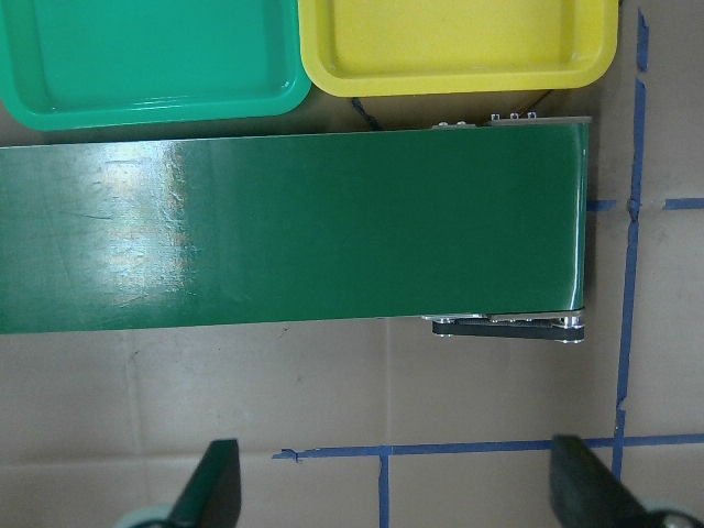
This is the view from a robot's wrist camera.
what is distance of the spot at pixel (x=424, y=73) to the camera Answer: The distance from the camera to the spot at pixel (x=424, y=73) comes out to 436 mm.
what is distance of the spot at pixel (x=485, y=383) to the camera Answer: The distance from the camera to the spot at pixel (x=485, y=383) comes out to 500 mm.
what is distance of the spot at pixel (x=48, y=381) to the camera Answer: The distance from the camera to the spot at pixel (x=48, y=381) comes out to 495 mm.
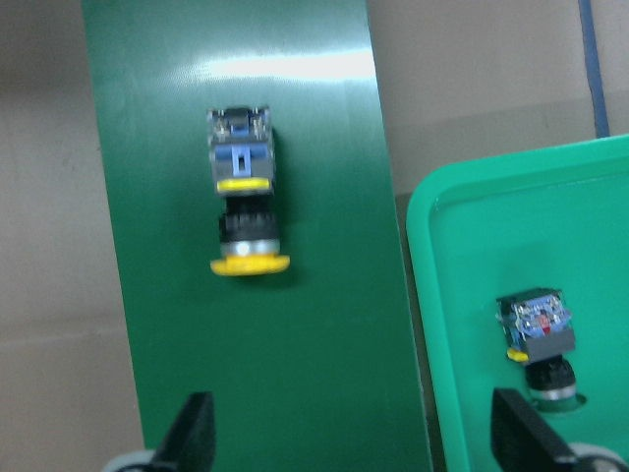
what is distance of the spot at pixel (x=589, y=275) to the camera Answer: The distance from the camera to the spot at pixel (x=589, y=275) comes out to 316 mm.
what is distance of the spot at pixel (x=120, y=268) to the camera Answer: The distance from the camera to the spot at pixel (x=120, y=268) comes out to 232 mm.
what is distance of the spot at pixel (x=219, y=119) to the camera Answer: The distance from the camera to the spot at pixel (x=219, y=119) comes out to 215 mm.
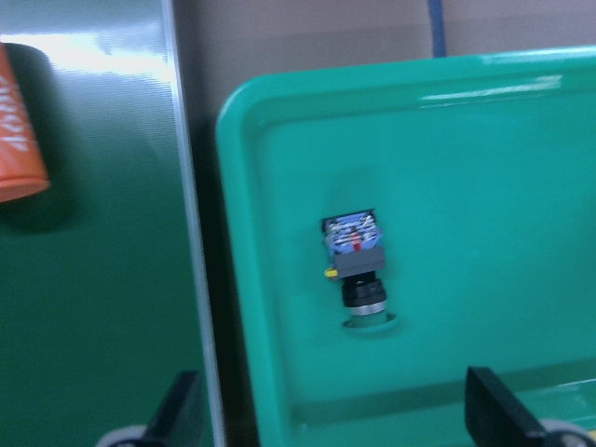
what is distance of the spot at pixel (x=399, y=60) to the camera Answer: The distance from the camera to the spot at pixel (x=399, y=60) comes out to 300 mm.
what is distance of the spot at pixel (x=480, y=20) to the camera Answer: The distance from the camera to the spot at pixel (x=480, y=20) comes out to 303 mm.
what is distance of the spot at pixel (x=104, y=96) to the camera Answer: The distance from the camera to the spot at pixel (x=104, y=96) comes out to 214 mm.
